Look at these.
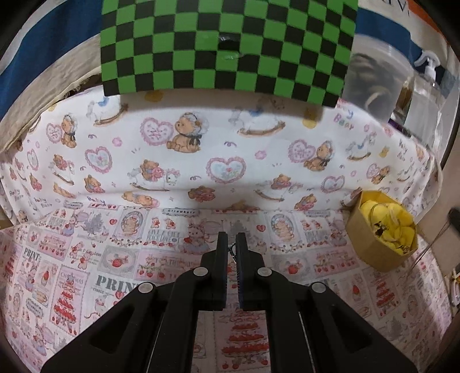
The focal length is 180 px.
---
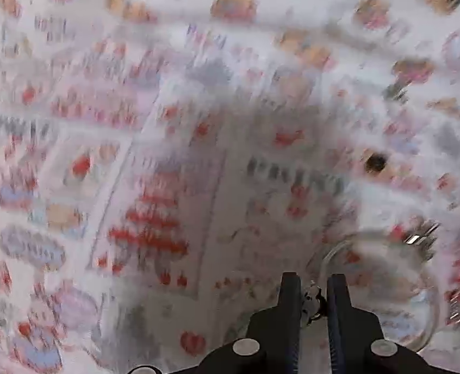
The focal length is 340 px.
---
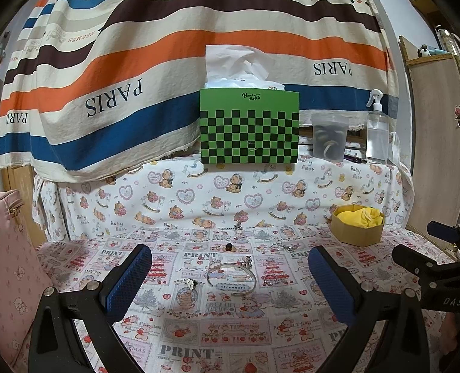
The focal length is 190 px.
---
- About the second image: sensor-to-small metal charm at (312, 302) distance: 11.9 centimetres
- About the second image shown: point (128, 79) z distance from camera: 20.0 centimetres
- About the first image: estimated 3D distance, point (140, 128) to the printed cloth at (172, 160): 4.2 centimetres
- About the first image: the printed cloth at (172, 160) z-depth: 15.1 centimetres
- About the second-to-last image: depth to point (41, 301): 13.0 centimetres
